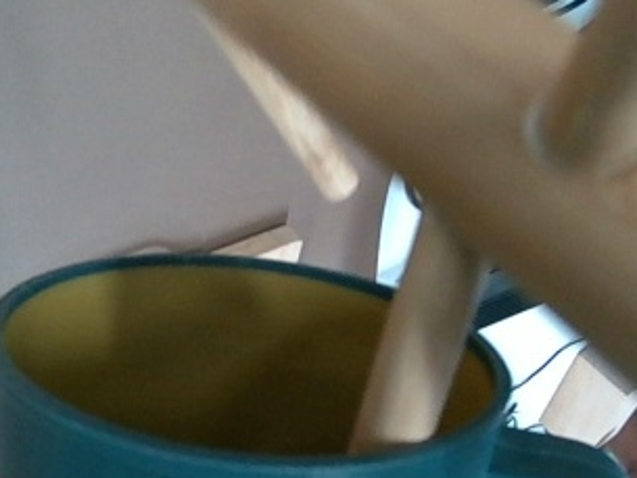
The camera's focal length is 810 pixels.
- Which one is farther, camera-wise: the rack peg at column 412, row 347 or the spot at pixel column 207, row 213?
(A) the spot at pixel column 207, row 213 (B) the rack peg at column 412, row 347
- A
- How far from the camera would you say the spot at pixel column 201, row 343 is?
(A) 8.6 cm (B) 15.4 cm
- B
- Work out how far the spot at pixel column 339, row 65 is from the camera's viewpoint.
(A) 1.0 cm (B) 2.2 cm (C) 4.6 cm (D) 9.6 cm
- D
